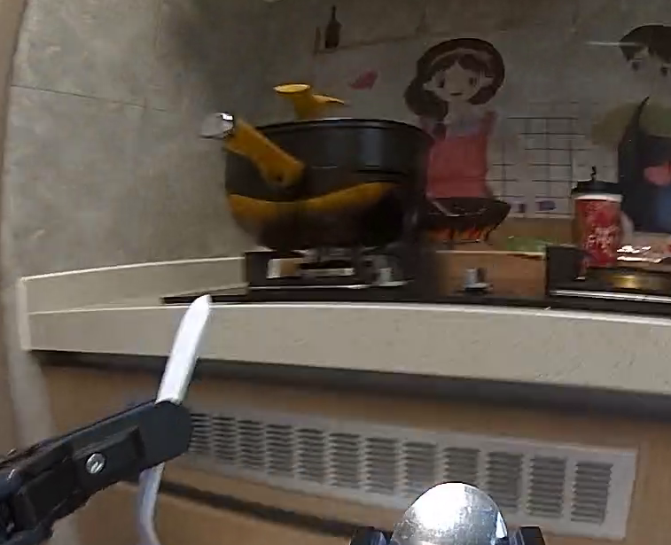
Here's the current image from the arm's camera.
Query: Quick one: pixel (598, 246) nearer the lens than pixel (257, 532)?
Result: no
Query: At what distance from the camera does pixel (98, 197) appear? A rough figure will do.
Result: about 0.86 meters
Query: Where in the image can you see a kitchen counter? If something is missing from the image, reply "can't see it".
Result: (540, 348)
